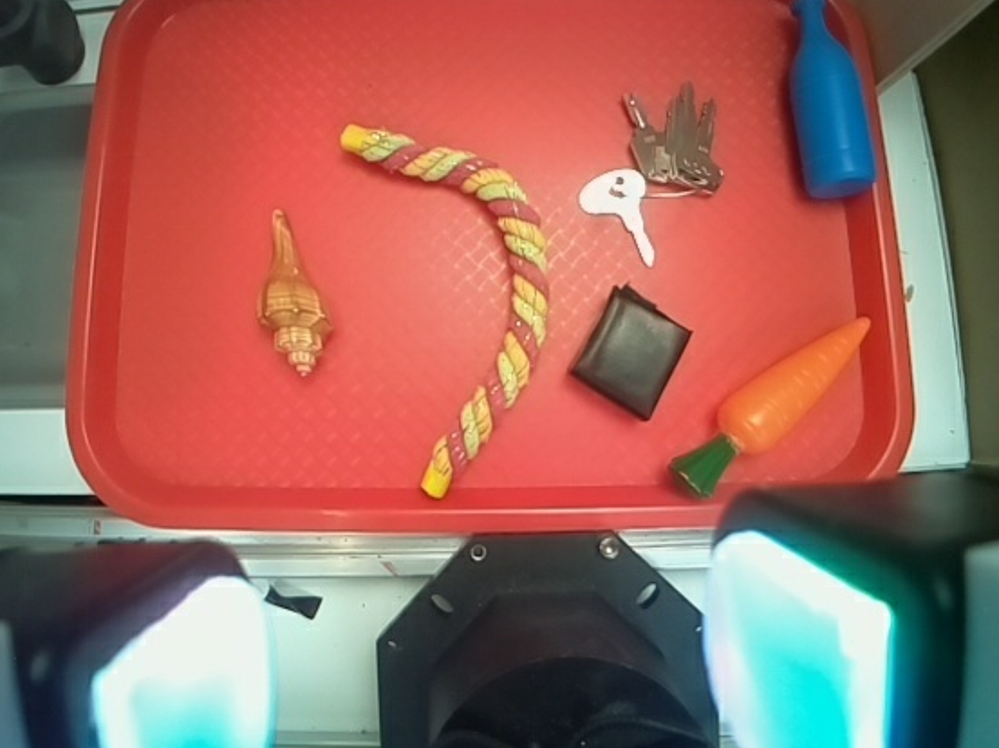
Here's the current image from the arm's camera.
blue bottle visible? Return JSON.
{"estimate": true}
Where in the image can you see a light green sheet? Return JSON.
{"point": null}
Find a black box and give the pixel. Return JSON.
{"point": [631, 351]}
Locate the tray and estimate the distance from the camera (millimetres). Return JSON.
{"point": [486, 499], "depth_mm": 273}
